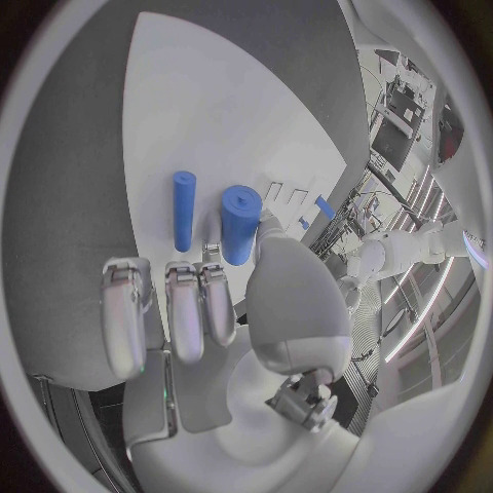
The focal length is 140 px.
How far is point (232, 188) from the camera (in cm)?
10.9
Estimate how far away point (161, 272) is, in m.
0.12
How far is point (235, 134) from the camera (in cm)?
8.4
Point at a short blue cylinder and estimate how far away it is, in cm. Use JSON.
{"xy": [184, 182], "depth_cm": 7.5}
